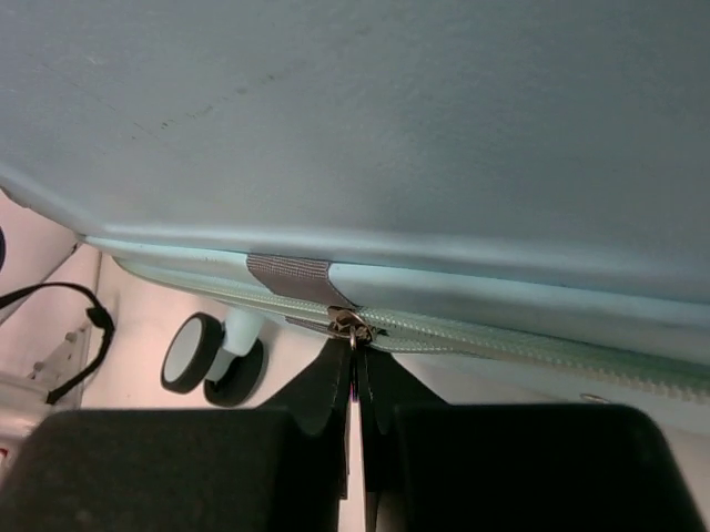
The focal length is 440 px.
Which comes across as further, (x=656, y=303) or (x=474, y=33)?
(x=656, y=303)

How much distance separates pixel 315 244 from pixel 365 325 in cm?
3.0

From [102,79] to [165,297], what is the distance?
15.83 inches

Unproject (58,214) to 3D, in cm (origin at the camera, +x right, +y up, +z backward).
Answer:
(-12.7, 2.4, -18.0)

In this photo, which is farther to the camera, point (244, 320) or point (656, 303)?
point (244, 320)

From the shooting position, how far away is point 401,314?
0.338 feet

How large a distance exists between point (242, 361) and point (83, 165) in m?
0.205

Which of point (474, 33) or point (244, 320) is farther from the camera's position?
point (244, 320)

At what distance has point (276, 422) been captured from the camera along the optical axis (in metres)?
0.034

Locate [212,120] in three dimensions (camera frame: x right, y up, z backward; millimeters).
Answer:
(-24, 24, -69)

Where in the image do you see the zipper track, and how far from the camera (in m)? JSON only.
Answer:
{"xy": [499, 338], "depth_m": 0.087}

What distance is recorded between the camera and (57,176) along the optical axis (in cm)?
13.6

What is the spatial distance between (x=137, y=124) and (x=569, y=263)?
79 mm

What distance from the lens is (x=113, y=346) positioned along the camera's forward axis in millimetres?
456

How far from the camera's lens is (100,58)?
0.066 m

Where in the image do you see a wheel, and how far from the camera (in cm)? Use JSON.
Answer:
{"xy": [205, 355], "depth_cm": 27.6}

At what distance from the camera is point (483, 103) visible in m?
0.046

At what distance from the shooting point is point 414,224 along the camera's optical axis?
0.074 metres

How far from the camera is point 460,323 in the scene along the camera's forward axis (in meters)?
0.093
